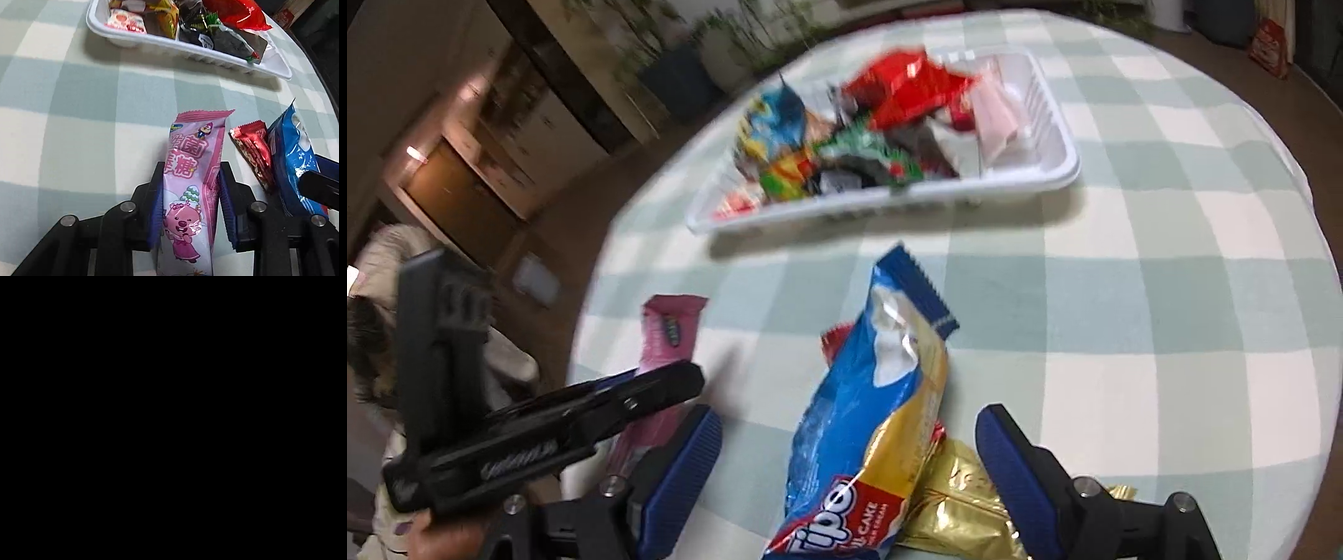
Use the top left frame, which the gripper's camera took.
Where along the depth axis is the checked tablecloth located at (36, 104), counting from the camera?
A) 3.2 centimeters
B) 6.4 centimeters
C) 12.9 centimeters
C
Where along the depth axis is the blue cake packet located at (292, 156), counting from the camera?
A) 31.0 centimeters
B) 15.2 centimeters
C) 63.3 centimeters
B
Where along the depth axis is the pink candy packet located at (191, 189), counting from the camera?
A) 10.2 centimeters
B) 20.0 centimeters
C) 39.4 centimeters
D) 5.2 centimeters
A
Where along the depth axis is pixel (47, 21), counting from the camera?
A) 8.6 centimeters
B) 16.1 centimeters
B
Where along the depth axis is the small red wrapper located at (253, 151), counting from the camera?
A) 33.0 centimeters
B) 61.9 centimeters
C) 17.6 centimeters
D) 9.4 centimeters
C
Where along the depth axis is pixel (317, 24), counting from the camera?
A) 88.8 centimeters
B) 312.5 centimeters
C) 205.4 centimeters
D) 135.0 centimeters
C
